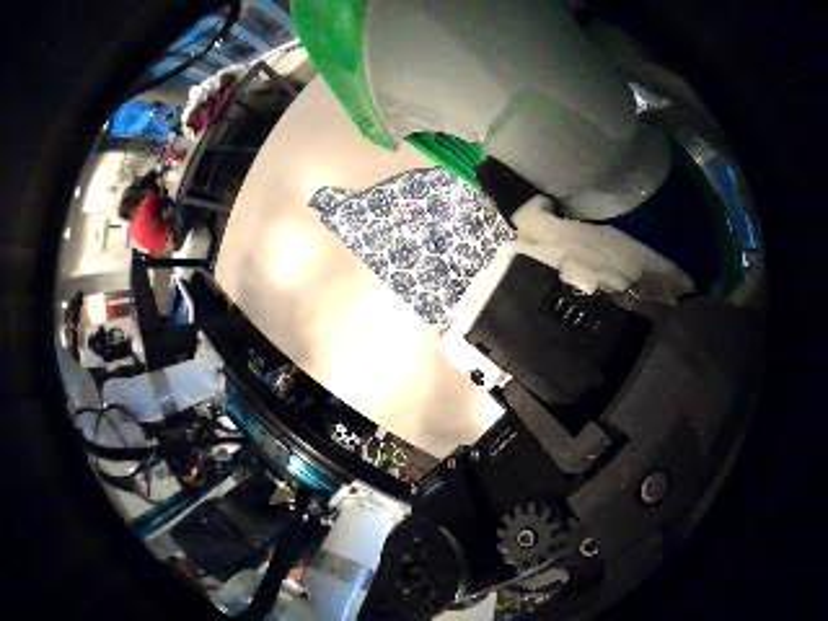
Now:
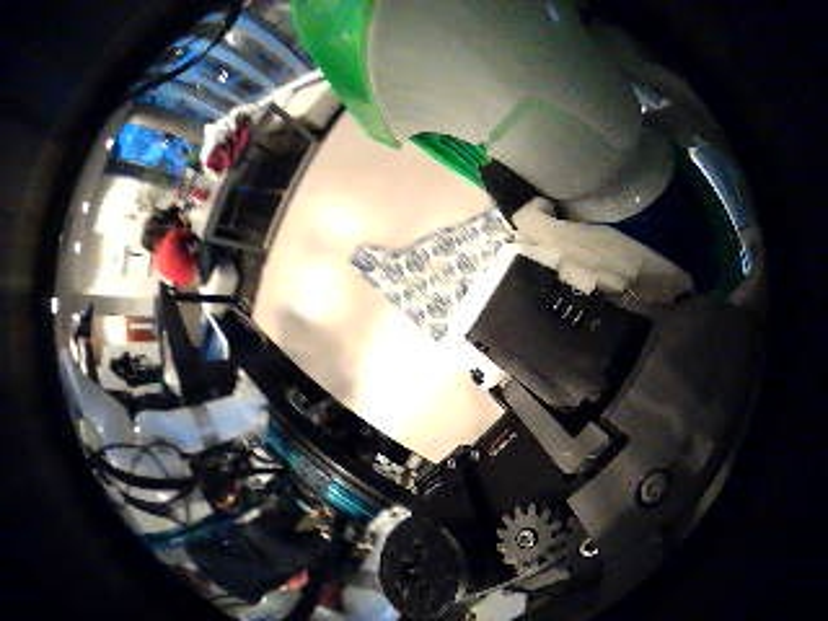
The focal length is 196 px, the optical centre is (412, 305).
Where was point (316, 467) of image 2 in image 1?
[276, 437]
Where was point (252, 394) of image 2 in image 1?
[210, 357]
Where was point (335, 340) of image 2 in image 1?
[293, 297]
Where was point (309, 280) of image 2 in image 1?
[270, 231]
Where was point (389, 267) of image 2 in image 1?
[349, 208]
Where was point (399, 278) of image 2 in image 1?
[360, 219]
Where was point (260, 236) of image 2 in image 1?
[232, 195]
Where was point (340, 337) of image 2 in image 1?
[299, 295]
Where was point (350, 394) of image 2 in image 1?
[307, 355]
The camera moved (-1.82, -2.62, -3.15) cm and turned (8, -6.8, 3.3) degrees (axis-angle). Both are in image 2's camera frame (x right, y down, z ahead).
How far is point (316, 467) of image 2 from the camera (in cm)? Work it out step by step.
Match in image 1: (276, 437)
Lens distortion: too large to triangulate
Estimated depth ≈ 30.2 cm
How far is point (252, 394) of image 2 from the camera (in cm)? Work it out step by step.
Match in image 1: (210, 357)
Lens distortion: too large to triangulate
Estimated depth ≈ 35.9 cm
